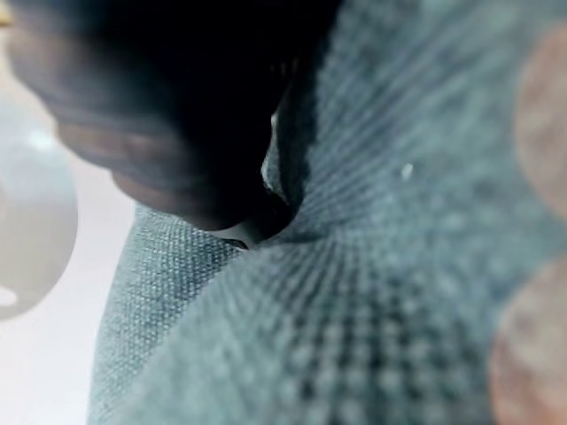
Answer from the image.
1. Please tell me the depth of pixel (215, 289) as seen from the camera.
Around 0.075 m.
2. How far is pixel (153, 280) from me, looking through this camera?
Around 0.095 m.
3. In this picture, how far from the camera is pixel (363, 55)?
Around 0.053 m.
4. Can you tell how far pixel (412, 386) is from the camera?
Around 0.039 m.
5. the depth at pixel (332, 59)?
Around 0.058 m.
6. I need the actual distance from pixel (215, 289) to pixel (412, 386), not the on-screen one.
Around 0.050 m.
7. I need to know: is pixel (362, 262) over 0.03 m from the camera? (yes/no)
Yes.
